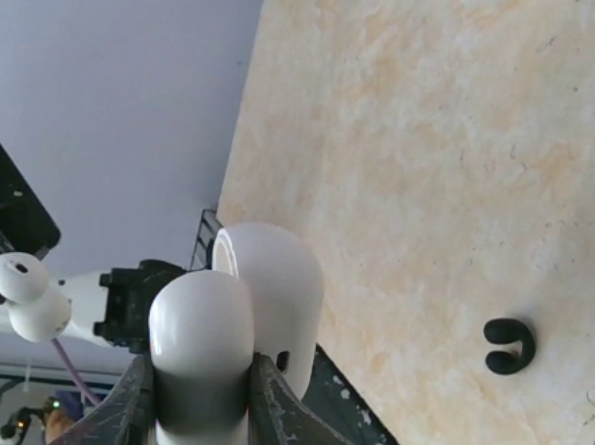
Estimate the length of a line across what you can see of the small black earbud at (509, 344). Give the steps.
Actual span ~ 2.6 cm
Edge pixels: (509, 318), (509, 374)
Apparent span = 374 - 318 = 56 px
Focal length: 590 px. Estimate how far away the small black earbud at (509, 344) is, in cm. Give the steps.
Depth = focal length * actual span / apparent span = 590 * 2.6 / 56 = 27.4 cm
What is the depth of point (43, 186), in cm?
80.0
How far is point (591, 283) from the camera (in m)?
0.24
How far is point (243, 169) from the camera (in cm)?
71.8
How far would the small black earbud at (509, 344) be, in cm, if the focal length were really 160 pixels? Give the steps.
Depth = focal length * actual span / apparent span = 160 * 2.6 / 56 = 7.4 cm
